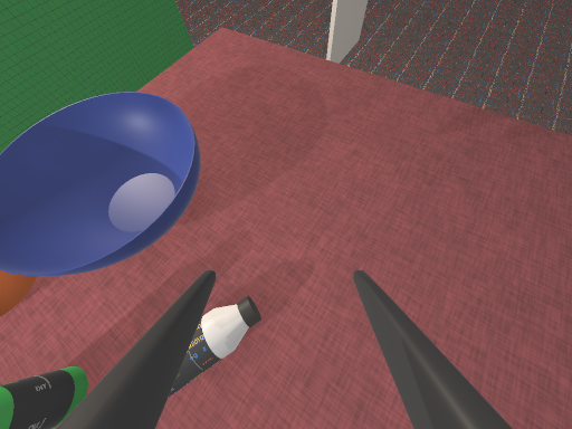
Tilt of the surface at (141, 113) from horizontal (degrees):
66
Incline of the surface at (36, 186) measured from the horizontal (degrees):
57
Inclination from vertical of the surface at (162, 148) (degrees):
51
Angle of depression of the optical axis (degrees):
66
